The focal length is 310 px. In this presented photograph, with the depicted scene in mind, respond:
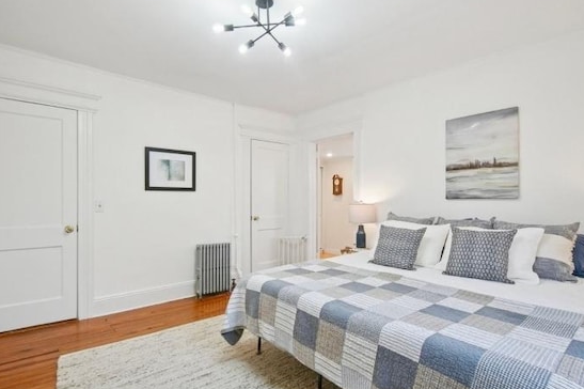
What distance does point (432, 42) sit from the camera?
2595 millimetres

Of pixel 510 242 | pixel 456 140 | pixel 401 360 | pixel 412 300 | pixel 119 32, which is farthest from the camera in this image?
pixel 456 140

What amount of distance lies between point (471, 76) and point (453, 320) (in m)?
2.51

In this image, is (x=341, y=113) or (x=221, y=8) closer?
(x=221, y=8)

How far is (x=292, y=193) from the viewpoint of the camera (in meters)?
4.97

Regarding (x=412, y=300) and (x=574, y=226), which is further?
(x=574, y=226)

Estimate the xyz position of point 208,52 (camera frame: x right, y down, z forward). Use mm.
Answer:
(-754, -1282, 2845)

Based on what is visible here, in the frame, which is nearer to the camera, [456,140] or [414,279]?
[414,279]

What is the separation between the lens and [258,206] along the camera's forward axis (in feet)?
15.1

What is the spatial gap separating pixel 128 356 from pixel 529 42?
13.4 feet

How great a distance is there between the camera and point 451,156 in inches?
121

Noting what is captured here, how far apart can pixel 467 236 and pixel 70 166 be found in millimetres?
3631

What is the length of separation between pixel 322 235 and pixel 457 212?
14.1 feet

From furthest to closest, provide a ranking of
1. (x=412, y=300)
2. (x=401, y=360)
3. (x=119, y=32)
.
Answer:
1. (x=119, y=32)
2. (x=412, y=300)
3. (x=401, y=360)

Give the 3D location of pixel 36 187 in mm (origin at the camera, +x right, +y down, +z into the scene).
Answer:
(-2378, -62, 2927)

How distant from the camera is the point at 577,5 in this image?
82.4 inches

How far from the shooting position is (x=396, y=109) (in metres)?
3.56

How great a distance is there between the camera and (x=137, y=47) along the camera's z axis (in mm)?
2763

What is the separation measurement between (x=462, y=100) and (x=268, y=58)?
1938mm

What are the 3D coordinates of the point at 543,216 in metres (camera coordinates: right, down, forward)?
(2.09, 0.18, 2.52)

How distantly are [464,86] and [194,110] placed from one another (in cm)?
306

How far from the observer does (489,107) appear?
285 centimetres

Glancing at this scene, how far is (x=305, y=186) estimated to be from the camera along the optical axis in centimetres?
482
